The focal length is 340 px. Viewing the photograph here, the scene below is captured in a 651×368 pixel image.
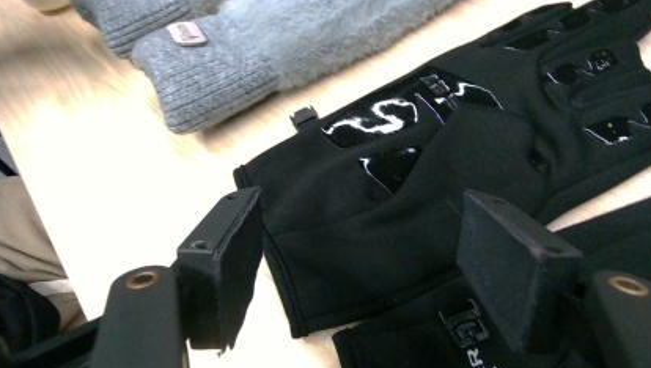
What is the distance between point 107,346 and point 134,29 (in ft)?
0.784

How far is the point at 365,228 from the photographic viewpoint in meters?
0.133

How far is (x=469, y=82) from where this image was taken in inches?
6.33

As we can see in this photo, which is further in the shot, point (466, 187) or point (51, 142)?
point (51, 142)

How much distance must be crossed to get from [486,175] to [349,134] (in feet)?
0.207

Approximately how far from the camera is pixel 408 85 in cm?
17.3

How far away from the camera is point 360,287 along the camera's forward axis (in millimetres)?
121

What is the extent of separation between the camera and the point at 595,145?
13.3cm

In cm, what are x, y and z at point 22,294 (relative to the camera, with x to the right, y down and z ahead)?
(-24.4, 9.0, 27.5)

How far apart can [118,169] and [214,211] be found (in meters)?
0.146

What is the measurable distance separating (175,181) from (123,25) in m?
0.122

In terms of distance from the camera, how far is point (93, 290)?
0.527 ft

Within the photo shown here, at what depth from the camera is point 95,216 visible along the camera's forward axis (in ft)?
0.604

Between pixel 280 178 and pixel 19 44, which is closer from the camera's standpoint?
pixel 280 178

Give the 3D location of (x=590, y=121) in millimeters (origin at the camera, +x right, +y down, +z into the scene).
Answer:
(108, -25, 138)

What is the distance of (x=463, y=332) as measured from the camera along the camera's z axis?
0.110 m

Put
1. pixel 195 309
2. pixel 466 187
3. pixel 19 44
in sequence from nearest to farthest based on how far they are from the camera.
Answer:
pixel 195 309
pixel 466 187
pixel 19 44

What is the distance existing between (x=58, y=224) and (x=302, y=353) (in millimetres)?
156

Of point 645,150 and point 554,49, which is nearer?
point 645,150

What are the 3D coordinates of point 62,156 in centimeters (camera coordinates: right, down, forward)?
(-16.6, -1.7, 21.5)

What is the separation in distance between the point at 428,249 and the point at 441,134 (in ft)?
0.175

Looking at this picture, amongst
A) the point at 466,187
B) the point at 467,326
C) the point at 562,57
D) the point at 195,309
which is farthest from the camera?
the point at 562,57

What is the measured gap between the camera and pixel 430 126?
0.156m
